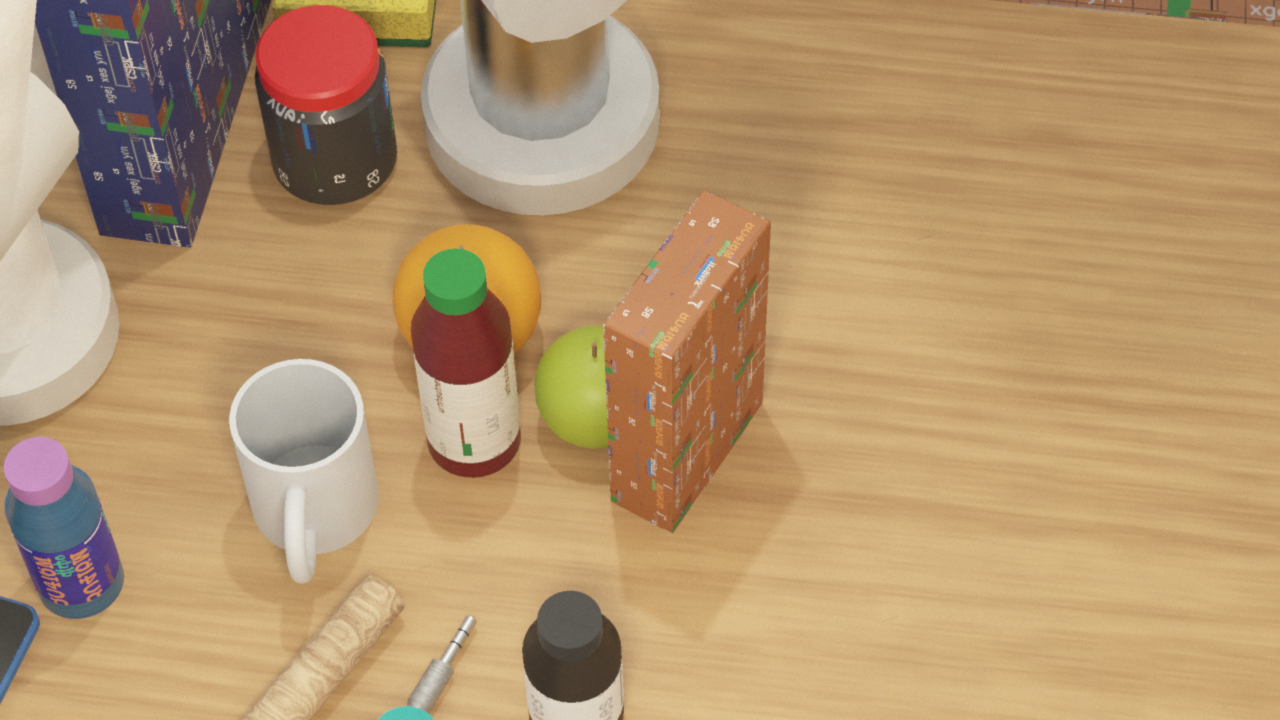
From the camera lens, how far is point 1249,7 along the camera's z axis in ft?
7.951

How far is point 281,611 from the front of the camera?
1.359 meters

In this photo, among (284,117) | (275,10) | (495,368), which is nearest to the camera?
(495,368)

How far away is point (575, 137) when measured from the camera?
4.846 ft

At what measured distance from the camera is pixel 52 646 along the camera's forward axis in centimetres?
135.0

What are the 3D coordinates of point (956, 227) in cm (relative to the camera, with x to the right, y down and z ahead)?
(17.3, -7.2, 148.4)

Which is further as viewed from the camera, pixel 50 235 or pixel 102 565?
pixel 50 235

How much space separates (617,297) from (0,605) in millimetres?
360

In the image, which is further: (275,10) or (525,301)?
(275,10)

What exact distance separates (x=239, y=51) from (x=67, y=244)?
0.160 metres

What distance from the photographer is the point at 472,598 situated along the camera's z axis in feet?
4.467

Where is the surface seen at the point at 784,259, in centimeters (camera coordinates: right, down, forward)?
(7.8, -5.5, 147.3)

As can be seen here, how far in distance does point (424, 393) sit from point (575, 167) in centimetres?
18.1

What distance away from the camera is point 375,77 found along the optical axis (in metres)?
1.438

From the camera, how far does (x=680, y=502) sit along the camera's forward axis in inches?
53.78

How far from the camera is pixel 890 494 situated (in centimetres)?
139.2

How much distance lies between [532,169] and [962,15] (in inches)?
11.07
